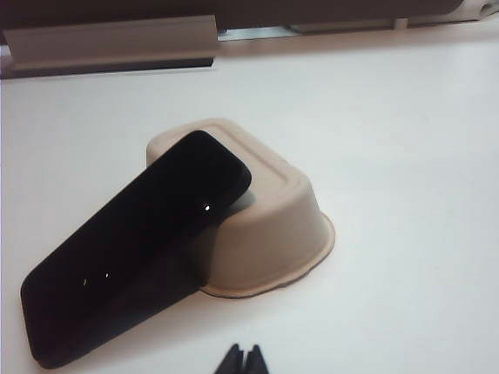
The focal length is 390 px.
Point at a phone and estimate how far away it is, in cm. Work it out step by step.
Pixel: (120, 270)
Edge pixels: (32, 353), (244, 164)
Size in the image = √((244 − 32)² + (353 − 164)²) = 284 px
Actual size ≈ 16.2 cm
Depth = focal length × actual size ÷ size in the image = 390 × 16.2 ÷ 284 = 22.2 cm
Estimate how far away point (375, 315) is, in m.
0.240
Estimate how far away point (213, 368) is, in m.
0.219
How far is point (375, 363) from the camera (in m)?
0.215
